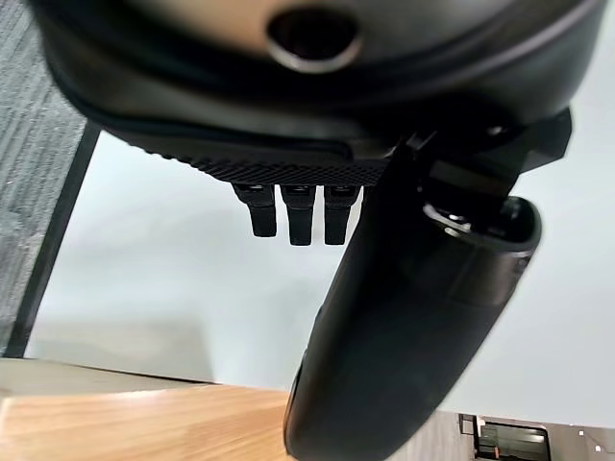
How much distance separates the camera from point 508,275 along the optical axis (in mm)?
63

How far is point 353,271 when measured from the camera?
0.246 ft

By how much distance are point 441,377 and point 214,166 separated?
0.279 feet

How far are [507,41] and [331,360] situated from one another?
0.276 feet

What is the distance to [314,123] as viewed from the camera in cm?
6.0

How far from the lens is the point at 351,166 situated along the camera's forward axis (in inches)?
2.94

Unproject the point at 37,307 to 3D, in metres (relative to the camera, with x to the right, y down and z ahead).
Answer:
(-0.498, 0.116, 0.510)

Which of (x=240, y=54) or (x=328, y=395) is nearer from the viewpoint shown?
(x=240, y=54)

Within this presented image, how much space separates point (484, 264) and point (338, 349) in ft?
0.15

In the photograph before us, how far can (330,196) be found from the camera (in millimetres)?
154

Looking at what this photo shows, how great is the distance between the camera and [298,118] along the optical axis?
0.195 ft

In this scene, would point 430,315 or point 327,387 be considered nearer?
point 430,315

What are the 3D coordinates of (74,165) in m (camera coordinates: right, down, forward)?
(-0.485, -0.150, 0.573)

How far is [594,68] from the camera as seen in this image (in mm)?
211

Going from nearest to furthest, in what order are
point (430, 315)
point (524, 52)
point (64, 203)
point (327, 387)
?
point (524, 52) < point (430, 315) < point (327, 387) < point (64, 203)

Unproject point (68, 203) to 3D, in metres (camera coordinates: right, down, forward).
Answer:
(-0.487, -0.075, 0.562)

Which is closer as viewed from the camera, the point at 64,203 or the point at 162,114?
the point at 162,114

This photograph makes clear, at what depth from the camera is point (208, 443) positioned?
24.2 centimetres

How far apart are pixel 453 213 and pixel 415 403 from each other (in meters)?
0.06

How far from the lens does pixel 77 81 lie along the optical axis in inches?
2.11

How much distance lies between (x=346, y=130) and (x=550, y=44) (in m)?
0.04

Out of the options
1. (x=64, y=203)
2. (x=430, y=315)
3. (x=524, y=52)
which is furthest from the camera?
(x=64, y=203)

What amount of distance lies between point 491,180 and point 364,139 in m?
0.03
